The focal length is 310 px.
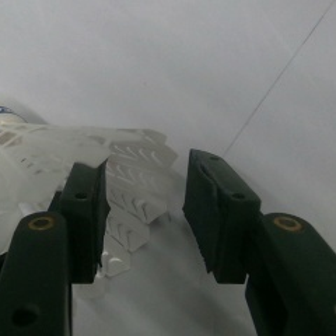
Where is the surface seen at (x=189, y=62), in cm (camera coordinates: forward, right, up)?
(13.0, 0.9, 4.4)

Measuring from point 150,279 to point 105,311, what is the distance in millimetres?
19

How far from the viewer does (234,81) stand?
128 millimetres

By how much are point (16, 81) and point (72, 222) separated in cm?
8.9

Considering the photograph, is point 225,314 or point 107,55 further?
point 107,55

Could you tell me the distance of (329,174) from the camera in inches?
4.70

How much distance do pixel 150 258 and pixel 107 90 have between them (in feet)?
0.229

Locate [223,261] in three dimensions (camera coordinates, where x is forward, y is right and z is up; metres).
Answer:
(0.076, 0.013, -0.022)

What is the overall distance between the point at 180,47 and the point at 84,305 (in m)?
0.109

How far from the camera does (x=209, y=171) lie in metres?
0.086

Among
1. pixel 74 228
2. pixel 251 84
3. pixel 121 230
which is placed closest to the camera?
pixel 74 228

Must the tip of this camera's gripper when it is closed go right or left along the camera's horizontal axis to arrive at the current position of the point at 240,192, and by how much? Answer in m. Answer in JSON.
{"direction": "right", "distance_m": 0.025}

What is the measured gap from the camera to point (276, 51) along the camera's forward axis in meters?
0.132

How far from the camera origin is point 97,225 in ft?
0.241

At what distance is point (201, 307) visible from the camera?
0.106 metres

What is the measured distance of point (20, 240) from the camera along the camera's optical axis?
0.059 meters

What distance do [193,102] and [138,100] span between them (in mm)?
23

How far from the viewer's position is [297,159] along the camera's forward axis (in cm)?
12.1

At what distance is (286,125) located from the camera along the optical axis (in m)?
0.124

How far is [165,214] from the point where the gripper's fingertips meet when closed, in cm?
1.3

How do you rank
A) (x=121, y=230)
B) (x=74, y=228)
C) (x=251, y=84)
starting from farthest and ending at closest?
(x=251, y=84) → (x=121, y=230) → (x=74, y=228)

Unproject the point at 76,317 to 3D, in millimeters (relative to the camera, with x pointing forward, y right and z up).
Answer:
(103, -32, -53)

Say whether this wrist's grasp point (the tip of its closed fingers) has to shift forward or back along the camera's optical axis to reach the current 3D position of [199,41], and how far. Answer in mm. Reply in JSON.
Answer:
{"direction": "forward", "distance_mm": 20}

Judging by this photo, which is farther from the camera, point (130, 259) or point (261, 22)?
point (261, 22)

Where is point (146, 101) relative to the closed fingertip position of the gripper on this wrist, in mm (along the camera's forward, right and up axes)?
(12, -1, 34)
